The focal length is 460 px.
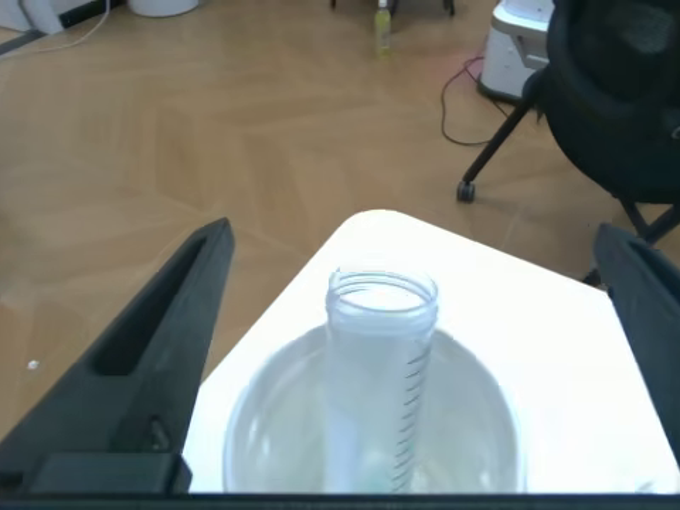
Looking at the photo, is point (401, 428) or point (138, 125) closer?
point (401, 428)

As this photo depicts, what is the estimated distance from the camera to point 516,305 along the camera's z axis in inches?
9.46

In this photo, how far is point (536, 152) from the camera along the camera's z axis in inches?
57.73

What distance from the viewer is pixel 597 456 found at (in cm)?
18.7

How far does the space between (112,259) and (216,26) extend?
1.45 metres

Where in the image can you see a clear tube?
(384, 353)

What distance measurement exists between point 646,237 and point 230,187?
111.9 cm

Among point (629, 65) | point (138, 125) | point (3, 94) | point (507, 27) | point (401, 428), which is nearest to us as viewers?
point (401, 428)

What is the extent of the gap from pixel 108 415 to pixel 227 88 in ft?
6.28

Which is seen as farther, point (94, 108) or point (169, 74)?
point (169, 74)

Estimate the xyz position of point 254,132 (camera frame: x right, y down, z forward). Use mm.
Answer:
(-293, -426, 1618)

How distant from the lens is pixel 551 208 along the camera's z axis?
50.68 inches

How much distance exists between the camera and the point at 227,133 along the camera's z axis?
162.5cm

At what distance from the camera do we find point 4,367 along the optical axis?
1062 mm

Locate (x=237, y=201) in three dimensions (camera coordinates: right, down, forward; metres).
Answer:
(-0.301, -0.158, 1.388)

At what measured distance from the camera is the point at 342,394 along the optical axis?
0.418 feet

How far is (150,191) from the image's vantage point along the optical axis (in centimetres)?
143.9

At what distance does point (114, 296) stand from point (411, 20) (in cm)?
181.6
